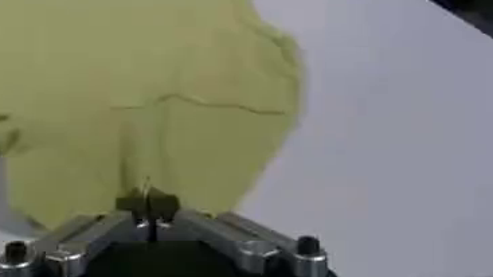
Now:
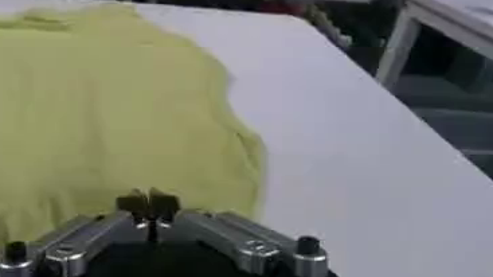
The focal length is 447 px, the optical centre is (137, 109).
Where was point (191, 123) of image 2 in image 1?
[217, 32]
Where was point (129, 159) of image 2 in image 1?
[152, 67]
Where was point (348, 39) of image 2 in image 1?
out of view
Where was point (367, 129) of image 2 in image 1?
[410, 33]
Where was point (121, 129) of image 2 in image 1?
[141, 41]
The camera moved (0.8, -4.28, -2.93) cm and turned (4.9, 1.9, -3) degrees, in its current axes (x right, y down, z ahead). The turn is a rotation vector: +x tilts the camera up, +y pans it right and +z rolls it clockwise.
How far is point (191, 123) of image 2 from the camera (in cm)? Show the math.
Same point in image 1: (217, 32)
Lens distortion: small
Corrected for the turn = (217, 32) rotated by (-4.9, -1.9, 3) degrees = (204, 75)
Parallax in y = 75 - 123 = -48 px
Pixels from centre = 75 - 109 = -34 px
Depth = (focal length × move down - pixels from centre × move ahead) / parallax = (447 × (-4.28) - (-34) × (-2.93)) / (-48) = (-1913.16 - 99.62) / (-48) = -2012.78 / (-48) = 41.9 cm
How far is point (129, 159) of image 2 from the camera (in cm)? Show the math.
Same point in image 1: (152, 67)
Lens distortion: small
Corrected for the turn = (152, 67) rotated by (-4.9, -1.9, 3) degrees = (138, 106)
Parallax in y = 106 - 159 = -53 px
Pixels from centre = 106 - 109 = -3 px
Depth = (focal length × move down - pixels from centre × move ahead) / parallax = (447 × (-4.28) - (-3) × (-2.93)) / (-53) = (-1913.16 - 8.79) / (-53) = -1921.95 / (-53) = 36.3 cm
